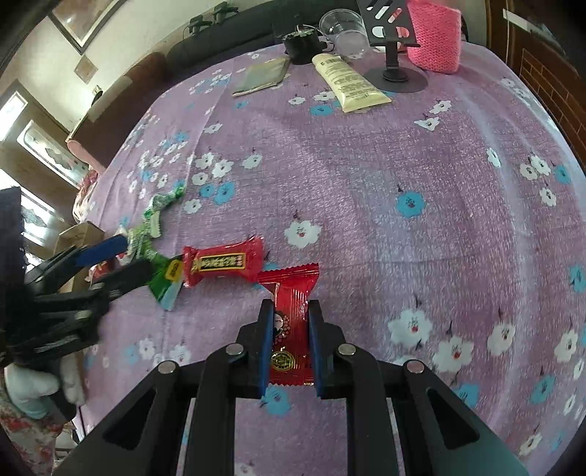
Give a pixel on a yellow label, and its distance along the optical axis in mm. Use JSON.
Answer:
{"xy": [221, 262], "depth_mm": 154}

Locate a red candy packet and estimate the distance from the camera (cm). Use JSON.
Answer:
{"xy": [290, 322], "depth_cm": 11.2}

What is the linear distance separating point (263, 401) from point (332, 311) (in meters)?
0.076

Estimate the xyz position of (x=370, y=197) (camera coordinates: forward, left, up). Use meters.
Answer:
(0.149, -0.056, 0.036)

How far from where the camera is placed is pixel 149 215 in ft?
0.729

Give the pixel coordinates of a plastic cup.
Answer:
[344, 31]

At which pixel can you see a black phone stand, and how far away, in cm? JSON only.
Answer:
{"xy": [394, 73], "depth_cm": 19.4}

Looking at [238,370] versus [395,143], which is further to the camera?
[395,143]

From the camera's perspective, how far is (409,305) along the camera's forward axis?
11.6 centimetres

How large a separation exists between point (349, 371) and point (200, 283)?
0.466 feet

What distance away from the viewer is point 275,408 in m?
0.118

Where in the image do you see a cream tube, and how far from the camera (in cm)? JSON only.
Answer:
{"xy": [348, 82], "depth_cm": 18.8}

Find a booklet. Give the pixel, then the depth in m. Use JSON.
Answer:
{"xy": [262, 74], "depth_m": 0.281}

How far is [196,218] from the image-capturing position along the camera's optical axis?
201 millimetres

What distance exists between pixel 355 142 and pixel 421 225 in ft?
0.295

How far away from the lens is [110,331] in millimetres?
195

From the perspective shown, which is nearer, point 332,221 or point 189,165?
point 332,221

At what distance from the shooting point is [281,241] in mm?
162

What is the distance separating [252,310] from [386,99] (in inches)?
9.00

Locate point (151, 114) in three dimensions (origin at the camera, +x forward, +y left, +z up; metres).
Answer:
(0.424, 0.358, 0.343)

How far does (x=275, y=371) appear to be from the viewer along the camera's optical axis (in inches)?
3.94

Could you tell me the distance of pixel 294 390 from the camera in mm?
120

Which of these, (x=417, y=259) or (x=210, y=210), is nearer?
(x=417, y=259)
